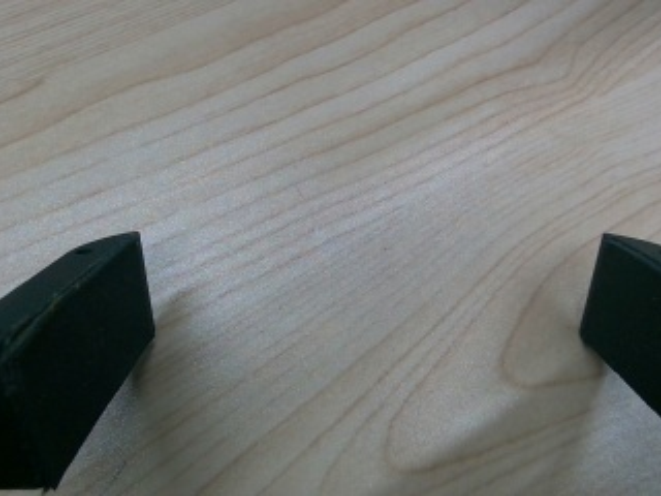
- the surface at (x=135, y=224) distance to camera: 142 mm
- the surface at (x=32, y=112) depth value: 159 mm
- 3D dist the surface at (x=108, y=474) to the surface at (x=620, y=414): 119 mm
